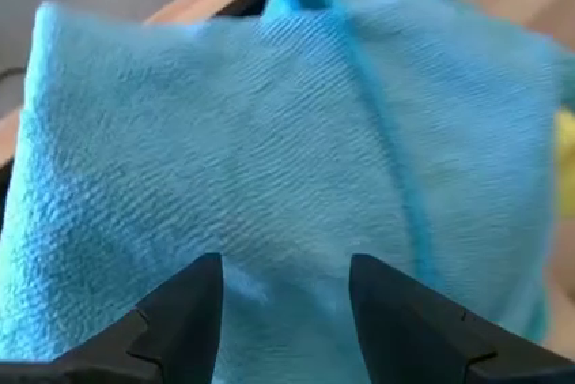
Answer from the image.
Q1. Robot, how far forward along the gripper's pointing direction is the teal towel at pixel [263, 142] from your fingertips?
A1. 1.9 centimeters.

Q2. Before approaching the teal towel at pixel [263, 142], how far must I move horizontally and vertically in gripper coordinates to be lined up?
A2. 0.7 centimeters left / 3.0 centimeters up.

